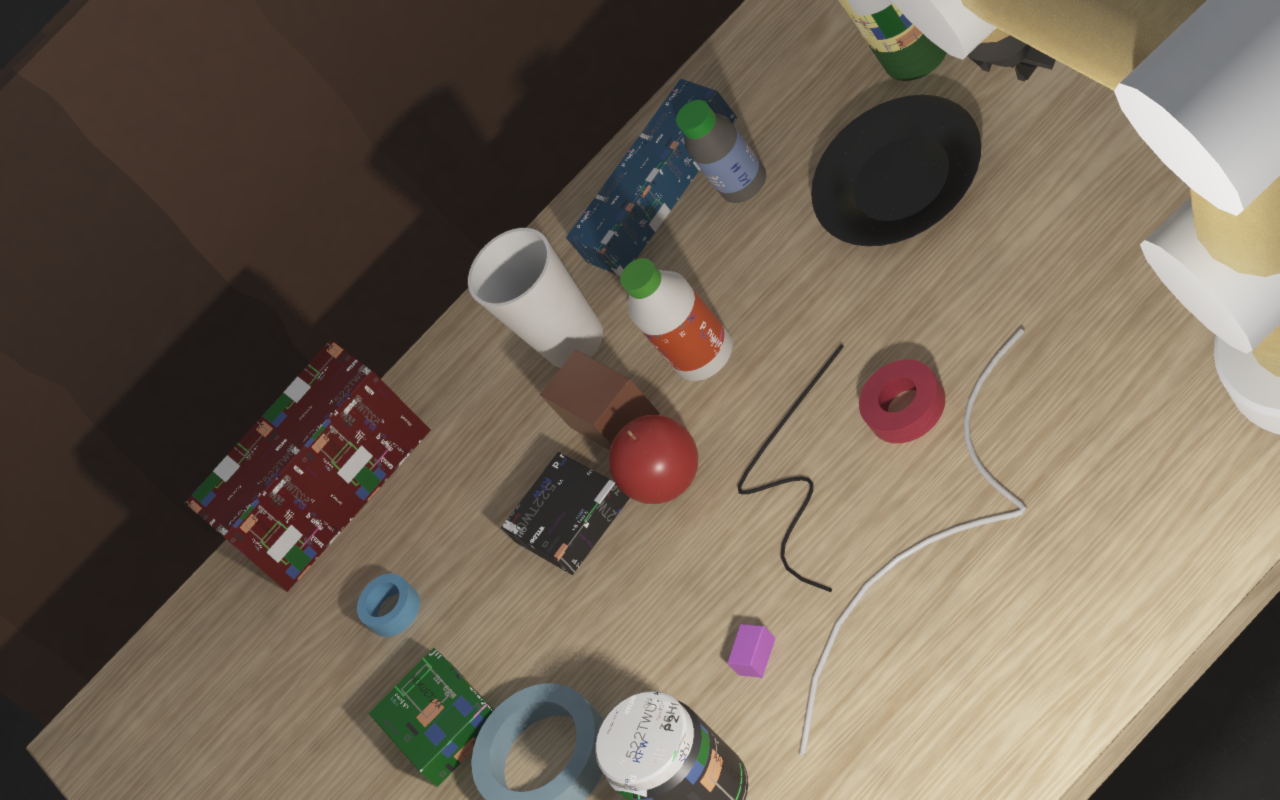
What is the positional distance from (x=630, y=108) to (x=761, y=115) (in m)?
0.37

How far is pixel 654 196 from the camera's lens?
254.0 cm

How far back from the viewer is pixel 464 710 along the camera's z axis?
7.668ft

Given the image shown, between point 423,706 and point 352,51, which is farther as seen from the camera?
point 352,51

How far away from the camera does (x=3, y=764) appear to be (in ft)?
11.65

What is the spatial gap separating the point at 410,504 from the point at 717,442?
28.7cm

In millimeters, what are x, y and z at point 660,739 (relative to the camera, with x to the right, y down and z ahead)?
(15, 241, 2138)

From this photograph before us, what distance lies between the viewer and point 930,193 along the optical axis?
95.61 inches

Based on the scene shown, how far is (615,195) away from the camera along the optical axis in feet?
8.35

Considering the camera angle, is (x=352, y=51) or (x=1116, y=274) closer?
(x=1116, y=274)

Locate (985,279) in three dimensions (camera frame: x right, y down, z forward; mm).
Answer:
(271, -95, 2359)

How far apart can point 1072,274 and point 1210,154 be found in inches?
23.09

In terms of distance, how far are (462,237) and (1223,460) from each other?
0.94 meters

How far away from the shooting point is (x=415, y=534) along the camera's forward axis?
98.43 inches

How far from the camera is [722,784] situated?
2.17 m

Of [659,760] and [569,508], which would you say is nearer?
[659,760]

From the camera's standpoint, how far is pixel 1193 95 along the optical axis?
5.708 feet
